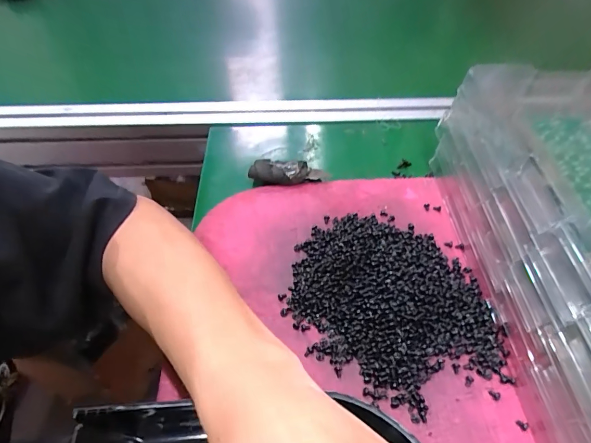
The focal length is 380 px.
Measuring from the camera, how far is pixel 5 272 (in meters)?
0.229

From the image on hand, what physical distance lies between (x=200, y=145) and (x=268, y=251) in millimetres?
210

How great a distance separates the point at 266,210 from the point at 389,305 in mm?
129

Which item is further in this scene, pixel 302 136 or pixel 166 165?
pixel 166 165

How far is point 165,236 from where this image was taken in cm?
25.8

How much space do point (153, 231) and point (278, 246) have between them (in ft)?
0.306

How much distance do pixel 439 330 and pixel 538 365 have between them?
5.8 cm

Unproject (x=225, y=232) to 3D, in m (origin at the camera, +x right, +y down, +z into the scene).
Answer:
(-0.057, 0.009, 0.310)

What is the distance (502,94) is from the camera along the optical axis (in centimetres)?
28.6

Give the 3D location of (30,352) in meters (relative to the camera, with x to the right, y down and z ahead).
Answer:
(-0.203, 0.100, 0.293)

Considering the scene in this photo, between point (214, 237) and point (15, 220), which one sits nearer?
point (15, 220)

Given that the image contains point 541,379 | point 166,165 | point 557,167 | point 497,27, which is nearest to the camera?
point 541,379

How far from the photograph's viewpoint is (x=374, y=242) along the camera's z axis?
29.5cm

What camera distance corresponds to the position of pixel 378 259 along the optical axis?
11.21 inches

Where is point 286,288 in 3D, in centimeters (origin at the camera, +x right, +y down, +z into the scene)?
(-0.7, 4.9, 28.2)

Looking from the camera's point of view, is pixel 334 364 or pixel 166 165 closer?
pixel 334 364

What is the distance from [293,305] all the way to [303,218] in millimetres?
80

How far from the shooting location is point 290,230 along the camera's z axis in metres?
0.313

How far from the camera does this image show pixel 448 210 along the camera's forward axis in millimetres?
326

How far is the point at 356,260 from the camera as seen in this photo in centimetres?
28.5

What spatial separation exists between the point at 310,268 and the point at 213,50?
1.483 feet

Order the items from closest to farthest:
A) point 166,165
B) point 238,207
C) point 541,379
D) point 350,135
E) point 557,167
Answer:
point 541,379 < point 557,167 < point 238,207 < point 350,135 < point 166,165

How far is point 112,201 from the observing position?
0.918ft
